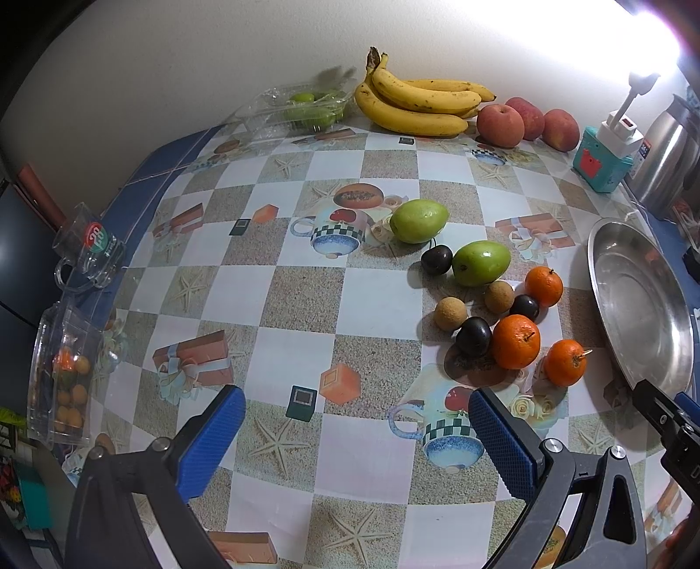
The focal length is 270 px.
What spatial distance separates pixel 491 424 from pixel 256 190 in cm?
33.2

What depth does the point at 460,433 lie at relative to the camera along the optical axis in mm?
165

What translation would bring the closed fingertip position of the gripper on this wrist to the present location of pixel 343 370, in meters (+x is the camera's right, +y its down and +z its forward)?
(-0.008, 0.012, 0.065)

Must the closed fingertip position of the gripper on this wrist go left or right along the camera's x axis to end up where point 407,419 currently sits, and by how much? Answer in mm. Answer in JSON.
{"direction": "right", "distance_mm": 37}

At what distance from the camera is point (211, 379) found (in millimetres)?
201

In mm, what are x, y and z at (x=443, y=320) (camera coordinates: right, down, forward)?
(65, 9, 188)

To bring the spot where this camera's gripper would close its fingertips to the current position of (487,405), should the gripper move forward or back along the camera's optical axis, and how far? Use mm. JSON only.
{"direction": "back", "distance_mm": 39}

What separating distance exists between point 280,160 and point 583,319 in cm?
40.3

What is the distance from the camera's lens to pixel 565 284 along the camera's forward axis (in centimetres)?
20.5

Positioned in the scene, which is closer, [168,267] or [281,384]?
[281,384]

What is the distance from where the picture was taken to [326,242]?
0.819 ft

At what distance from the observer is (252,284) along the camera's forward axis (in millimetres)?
238

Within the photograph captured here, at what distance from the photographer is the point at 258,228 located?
0.881 ft

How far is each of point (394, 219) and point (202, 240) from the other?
21.9cm

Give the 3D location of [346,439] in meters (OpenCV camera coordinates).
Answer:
(-0.006, 0.092, 0.173)

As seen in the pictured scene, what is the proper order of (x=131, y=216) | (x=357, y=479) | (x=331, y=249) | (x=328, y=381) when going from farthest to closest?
(x=131, y=216), (x=331, y=249), (x=328, y=381), (x=357, y=479)

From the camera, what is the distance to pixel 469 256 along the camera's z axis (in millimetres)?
191

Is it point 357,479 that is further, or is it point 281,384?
point 281,384

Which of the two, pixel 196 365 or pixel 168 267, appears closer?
pixel 196 365

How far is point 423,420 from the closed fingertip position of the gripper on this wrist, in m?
0.078

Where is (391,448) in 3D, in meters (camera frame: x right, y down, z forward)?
(0.025, 0.097, 0.167)

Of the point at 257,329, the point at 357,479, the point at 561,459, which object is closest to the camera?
the point at 561,459

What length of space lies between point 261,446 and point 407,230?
0.682 ft

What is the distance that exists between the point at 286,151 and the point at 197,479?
385 millimetres

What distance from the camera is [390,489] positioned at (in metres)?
0.154

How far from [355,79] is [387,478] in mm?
556

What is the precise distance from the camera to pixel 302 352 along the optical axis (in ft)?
0.673
